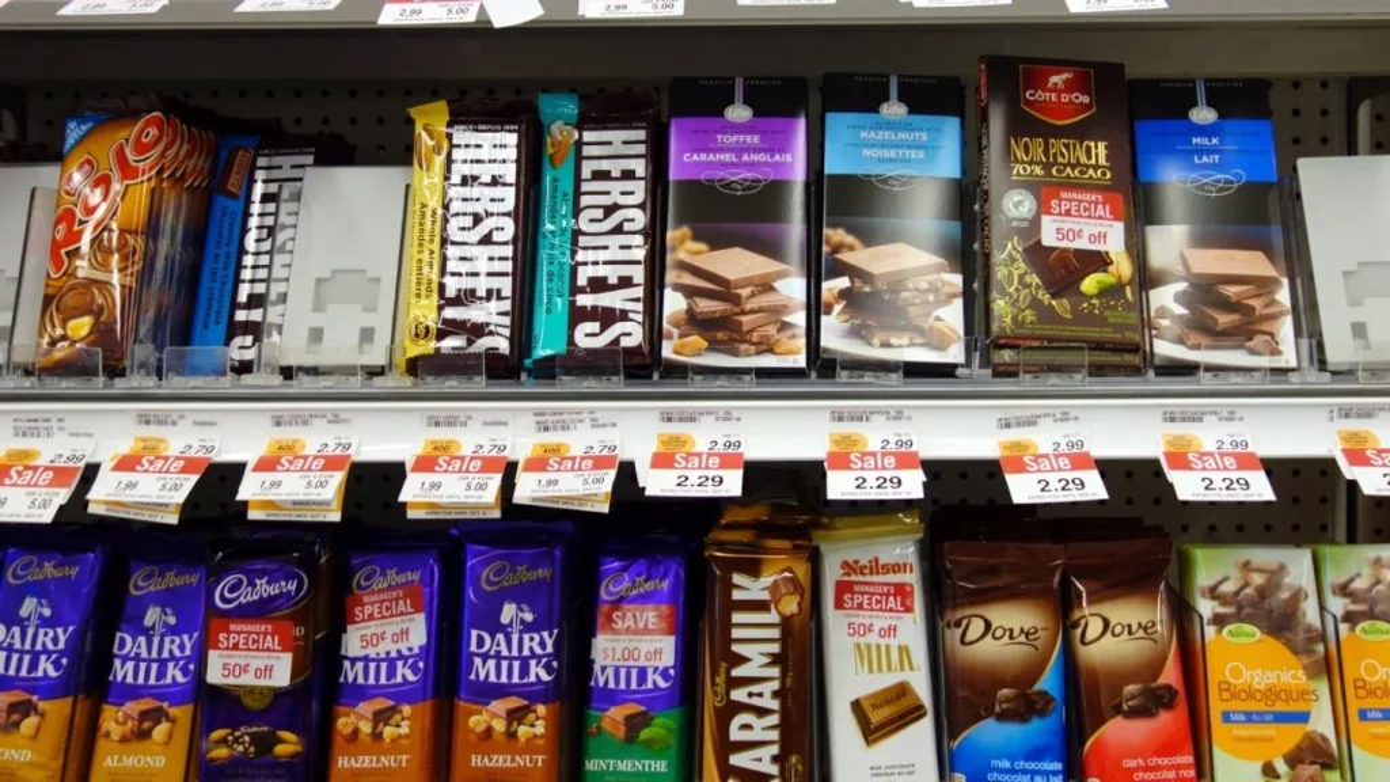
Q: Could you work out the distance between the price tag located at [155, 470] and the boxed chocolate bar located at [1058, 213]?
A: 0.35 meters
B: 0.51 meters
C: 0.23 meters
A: B
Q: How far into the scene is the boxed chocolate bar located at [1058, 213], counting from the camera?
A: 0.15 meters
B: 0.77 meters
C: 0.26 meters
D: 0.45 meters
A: B
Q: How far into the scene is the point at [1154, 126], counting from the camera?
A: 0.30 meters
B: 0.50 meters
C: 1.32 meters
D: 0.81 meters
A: D
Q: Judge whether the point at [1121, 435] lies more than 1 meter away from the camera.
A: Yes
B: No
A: B
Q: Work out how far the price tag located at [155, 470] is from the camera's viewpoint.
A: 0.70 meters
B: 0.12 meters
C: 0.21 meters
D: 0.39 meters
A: A
